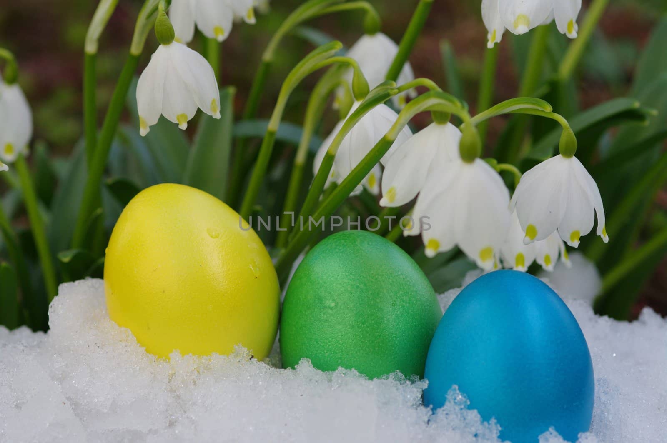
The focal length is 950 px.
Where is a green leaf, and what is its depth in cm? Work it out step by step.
Pixel: (592, 126)
Edge pixels: (526, 157), (640, 105)
Apparent size = √((640 − 526)² + (157 − 105)²) = 125 px
Actual size ≈ 4.3 cm
Depth = focal length × actual size ÷ apparent size = 950 × 4.3 ÷ 125 = 32.7 cm
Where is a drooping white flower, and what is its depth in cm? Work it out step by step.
Pixel: (463, 211)
Edge pixels: (461, 249), (467, 163)
Apparent size = √((467 − 461)² + (249 − 163)²) = 86 px
Actual size ≈ 1.9 cm
Depth = focal length × actual size ÷ apparent size = 950 × 1.9 ÷ 86 = 21.0 cm
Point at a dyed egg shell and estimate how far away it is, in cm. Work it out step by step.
Pixel: (189, 276)
Edge pixels: (120, 216), (272, 346)
Apparent size = √((272 − 120)² + (346 − 216)²) = 200 px
Actual size ≈ 5.4 cm
Depth = focal length × actual size ÷ apparent size = 950 × 5.4 ÷ 200 = 25.6 cm
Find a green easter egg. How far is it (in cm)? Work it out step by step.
Pixel: (359, 308)
Edge pixels: (285, 301), (442, 315)
Apparent size = √((442 − 285)² + (315 − 301)²) = 158 px
Actual size ≈ 4.2 cm
Depth = focal length × actual size ÷ apparent size = 950 × 4.2 ÷ 158 = 25.3 cm
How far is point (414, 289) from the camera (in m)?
0.260
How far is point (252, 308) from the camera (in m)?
0.262
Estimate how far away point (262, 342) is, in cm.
27.0
